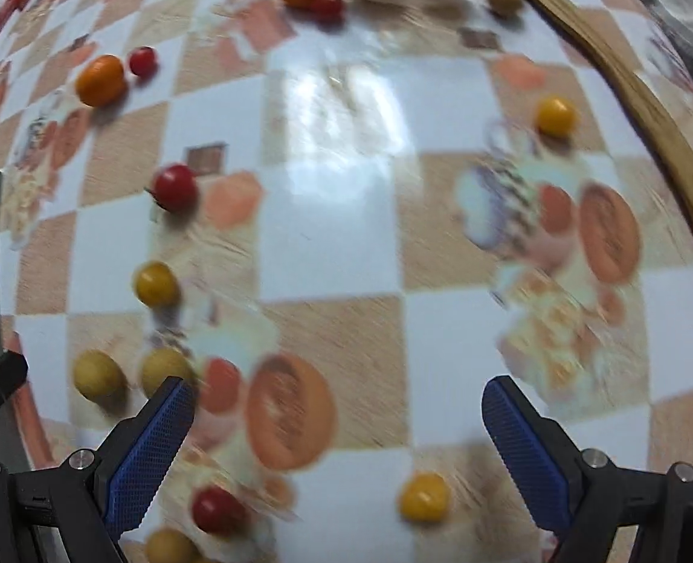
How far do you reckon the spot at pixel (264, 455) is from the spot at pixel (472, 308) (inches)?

I'd say 4.4in.

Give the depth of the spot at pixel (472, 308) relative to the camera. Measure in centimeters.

15.2cm from the camera.

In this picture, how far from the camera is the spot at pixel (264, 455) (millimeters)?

The camera is 150mm from the spot at pixel (264, 455).

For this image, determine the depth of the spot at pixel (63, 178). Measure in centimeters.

I'd estimate 19.4cm.

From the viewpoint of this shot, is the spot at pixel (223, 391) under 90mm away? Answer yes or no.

No.

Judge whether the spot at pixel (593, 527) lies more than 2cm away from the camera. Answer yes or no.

Yes.

